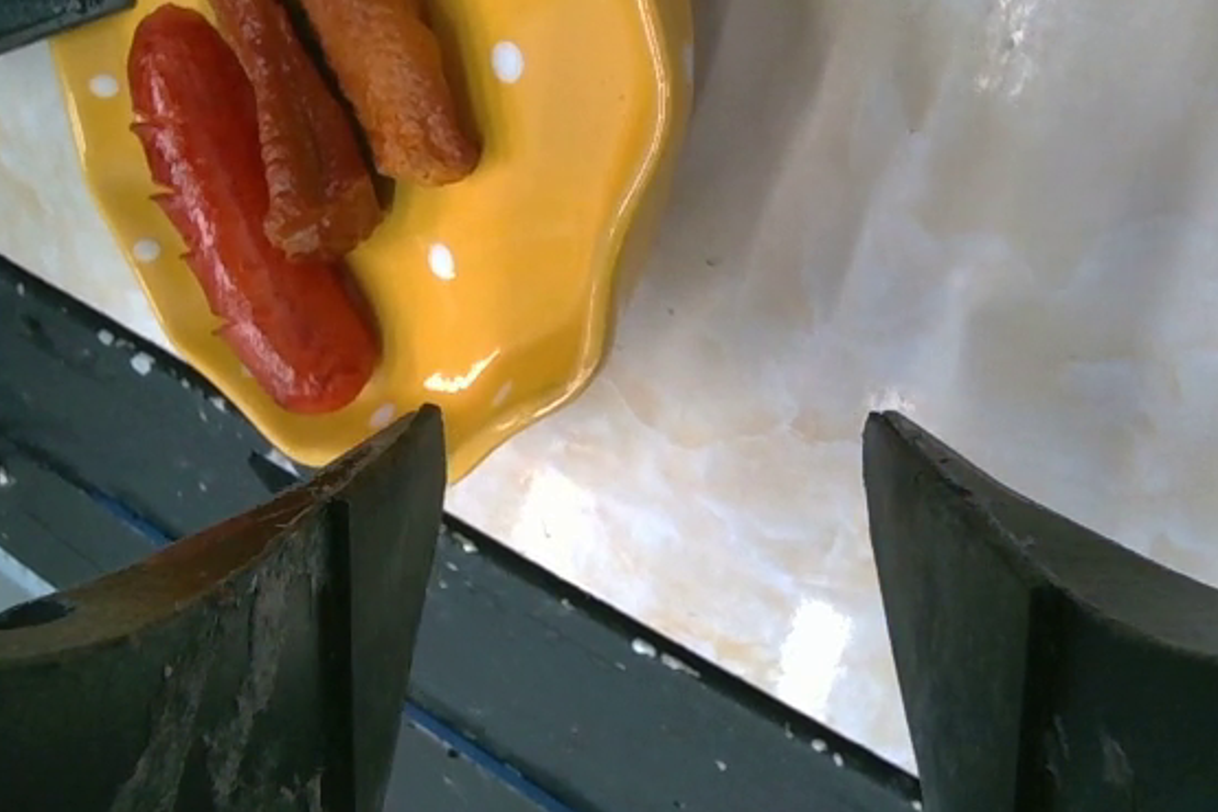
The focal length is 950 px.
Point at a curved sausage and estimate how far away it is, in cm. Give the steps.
Position in the image: (299, 334)
Edge pixels: (141, 25), (336, 408)
Size in the image = √((336 - 141)² + (408 - 25)²) = 430 px
True size ≈ 9.1 cm
Depth = focal length × true size / size in the image = 950 × 9.1 / 430 = 20.1 cm
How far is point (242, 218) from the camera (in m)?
0.198
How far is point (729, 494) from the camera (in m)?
0.208
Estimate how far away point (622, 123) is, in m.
0.158
